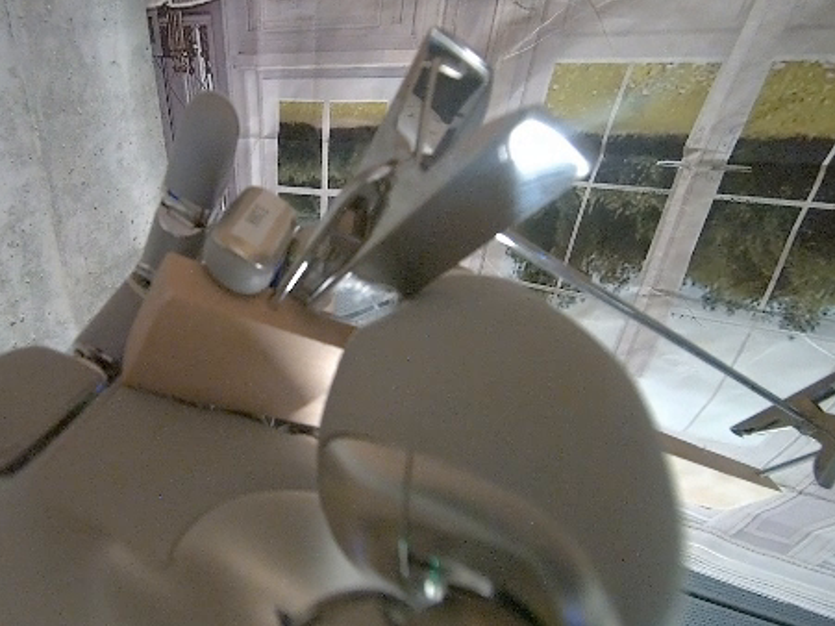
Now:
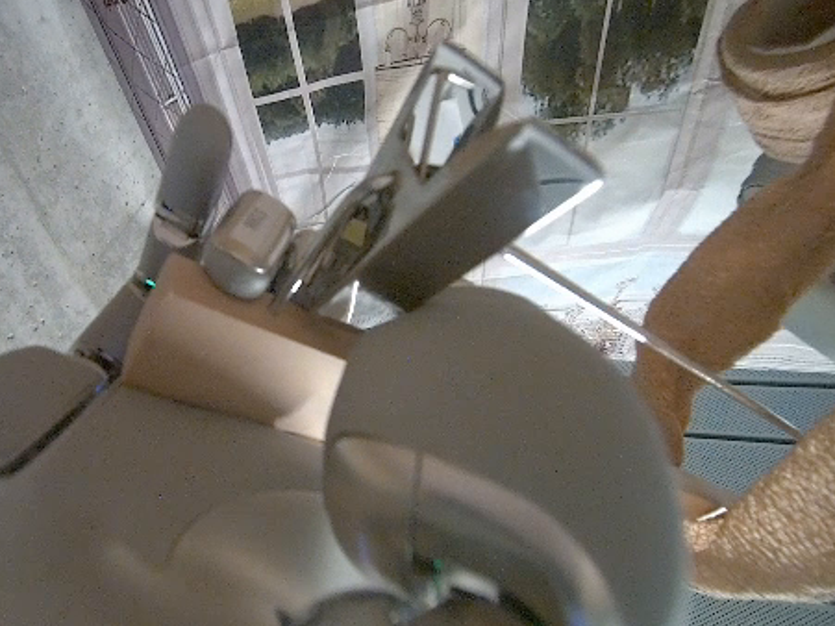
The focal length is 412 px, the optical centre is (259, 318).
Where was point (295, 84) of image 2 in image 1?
[317, 185]
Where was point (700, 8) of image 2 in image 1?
[650, 231]
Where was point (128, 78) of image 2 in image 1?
[174, 133]
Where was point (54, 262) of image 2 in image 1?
[53, 267]
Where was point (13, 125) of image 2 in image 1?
[60, 136]
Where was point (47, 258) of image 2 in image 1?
[47, 261]
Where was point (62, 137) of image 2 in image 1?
[97, 161]
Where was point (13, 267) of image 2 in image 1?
[14, 258]
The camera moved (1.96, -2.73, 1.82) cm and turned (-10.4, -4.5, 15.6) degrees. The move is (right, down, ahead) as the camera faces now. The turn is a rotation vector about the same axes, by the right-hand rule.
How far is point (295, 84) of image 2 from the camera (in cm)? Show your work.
Match in image 1: (317, 185)
Lens distortion: small, but non-square pixels can throw off triangulation
Depth by eye ~ 60.5 cm
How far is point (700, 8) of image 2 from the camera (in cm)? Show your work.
Match in image 1: (650, 231)
Lens distortion: small, but non-square pixels can throw off triangulation
Depth by eye ~ 41.3 cm
